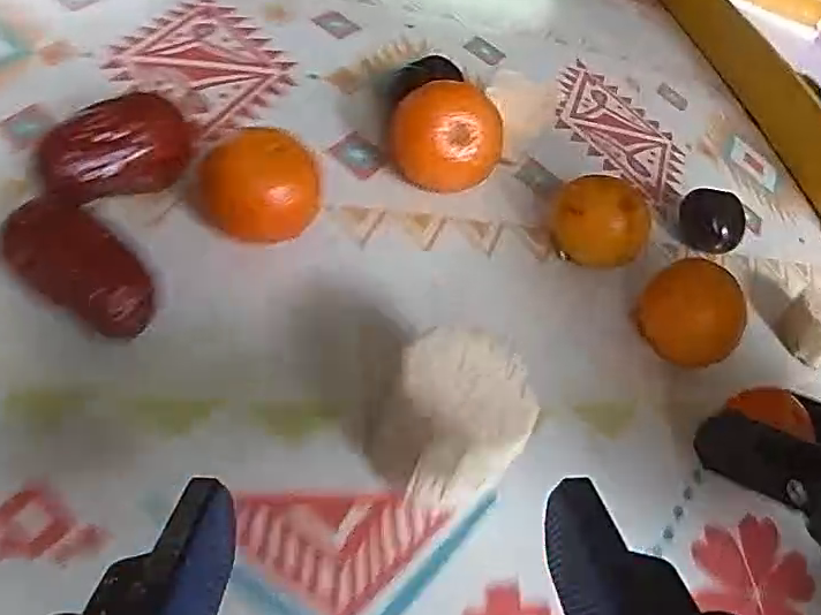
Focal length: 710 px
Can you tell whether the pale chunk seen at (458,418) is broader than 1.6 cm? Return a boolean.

true

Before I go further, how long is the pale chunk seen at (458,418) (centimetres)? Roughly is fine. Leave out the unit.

4

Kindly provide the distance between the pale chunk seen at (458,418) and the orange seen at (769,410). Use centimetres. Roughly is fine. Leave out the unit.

10

